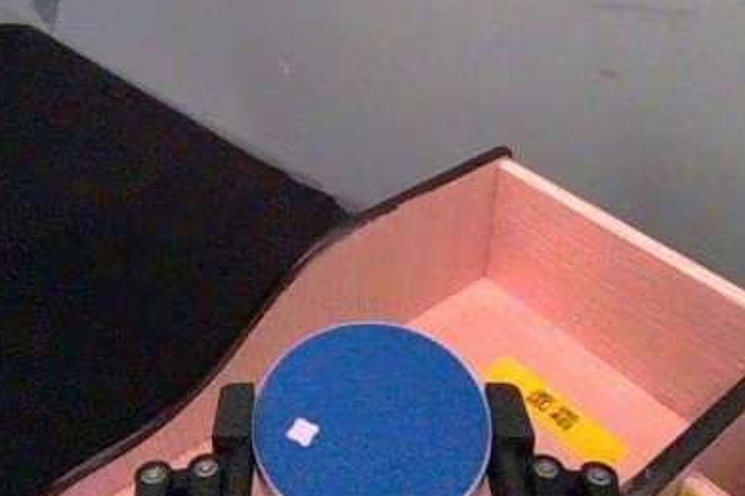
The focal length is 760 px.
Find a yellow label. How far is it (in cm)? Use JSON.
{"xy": [551, 411], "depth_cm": 24.1}
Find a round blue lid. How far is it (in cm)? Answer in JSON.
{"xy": [371, 416], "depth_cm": 14.6}
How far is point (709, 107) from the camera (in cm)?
27.9
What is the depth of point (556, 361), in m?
0.259
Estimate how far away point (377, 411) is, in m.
0.146
